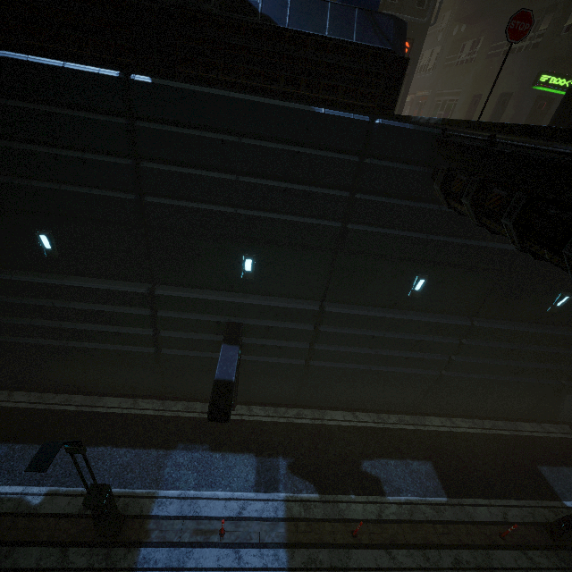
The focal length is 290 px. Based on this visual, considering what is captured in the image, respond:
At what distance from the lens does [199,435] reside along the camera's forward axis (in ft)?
38.5

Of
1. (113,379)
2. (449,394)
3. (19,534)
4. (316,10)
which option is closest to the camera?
(316,10)

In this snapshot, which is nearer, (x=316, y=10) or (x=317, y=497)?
(x=316, y=10)

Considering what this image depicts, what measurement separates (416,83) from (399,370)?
31.1m

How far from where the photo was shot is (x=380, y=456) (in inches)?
478

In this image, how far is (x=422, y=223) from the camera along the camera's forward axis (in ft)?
28.7

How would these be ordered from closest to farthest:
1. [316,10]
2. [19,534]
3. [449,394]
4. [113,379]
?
[316,10], [19,534], [113,379], [449,394]

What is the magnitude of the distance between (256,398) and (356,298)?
22.2 feet

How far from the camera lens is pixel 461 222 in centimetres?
877

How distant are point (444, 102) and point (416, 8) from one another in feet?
41.4

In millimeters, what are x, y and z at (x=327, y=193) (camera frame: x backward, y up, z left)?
(-8148, 2636, -1184)

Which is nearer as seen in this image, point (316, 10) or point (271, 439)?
point (316, 10)

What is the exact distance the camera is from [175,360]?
37.6ft

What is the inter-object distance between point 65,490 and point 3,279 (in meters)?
7.26

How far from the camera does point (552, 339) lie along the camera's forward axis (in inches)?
456

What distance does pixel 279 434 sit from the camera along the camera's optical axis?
12.3m

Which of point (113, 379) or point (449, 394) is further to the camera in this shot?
point (449, 394)

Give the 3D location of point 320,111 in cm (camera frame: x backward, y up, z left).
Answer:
(-709, 433, -85)

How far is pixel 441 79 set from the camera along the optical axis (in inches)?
988

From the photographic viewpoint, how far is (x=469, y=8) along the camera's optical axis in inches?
784

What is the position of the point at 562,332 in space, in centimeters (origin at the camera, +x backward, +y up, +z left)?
(-1148, -185, -1110)

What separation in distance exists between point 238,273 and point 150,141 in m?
4.42

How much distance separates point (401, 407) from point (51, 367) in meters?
15.6
